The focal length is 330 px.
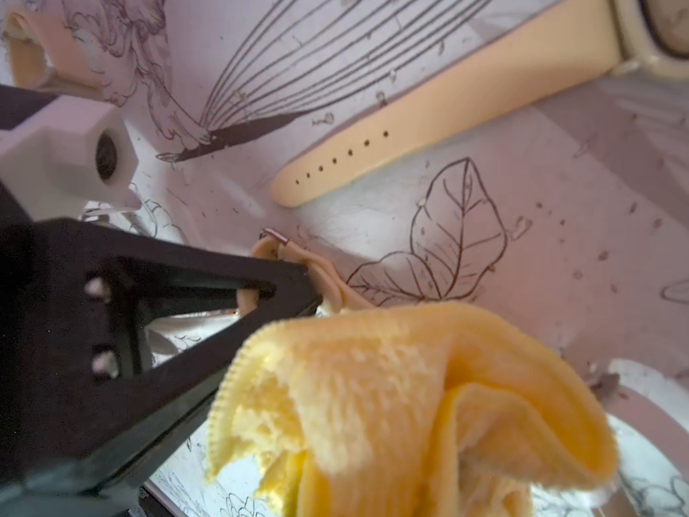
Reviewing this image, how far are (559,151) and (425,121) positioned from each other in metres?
0.03

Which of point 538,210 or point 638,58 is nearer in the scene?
point 638,58

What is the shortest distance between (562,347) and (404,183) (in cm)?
6.5

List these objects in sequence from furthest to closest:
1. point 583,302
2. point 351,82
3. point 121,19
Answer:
point 121,19 → point 351,82 → point 583,302

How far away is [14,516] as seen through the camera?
78 mm

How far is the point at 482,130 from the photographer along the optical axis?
8.6 centimetres

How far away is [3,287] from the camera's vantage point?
0.299 ft

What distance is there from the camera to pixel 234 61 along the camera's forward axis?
0.13 metres

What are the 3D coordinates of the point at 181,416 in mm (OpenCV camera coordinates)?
(-44, 41, 98)

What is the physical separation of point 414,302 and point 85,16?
0.665ft

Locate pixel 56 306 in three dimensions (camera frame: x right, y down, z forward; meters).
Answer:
(-0.071, 0.011, 0.091)

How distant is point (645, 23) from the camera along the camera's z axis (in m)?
0.06

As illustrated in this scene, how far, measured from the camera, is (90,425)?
7.9 centimetres

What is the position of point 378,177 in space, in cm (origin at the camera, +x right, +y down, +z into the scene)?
(1.1, -2.5, 10.8)

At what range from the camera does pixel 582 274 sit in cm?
8.2

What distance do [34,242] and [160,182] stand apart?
91 mm

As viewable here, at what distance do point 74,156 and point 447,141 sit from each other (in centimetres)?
13.7

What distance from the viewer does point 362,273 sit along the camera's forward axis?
0.408ft

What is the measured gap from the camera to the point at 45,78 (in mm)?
161

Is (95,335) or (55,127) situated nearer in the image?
(95,335)

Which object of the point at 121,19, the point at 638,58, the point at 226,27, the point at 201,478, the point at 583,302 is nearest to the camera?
the point at 638,58

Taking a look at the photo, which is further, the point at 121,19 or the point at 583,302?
the point at 121,19

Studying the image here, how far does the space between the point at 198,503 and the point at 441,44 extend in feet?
1.25
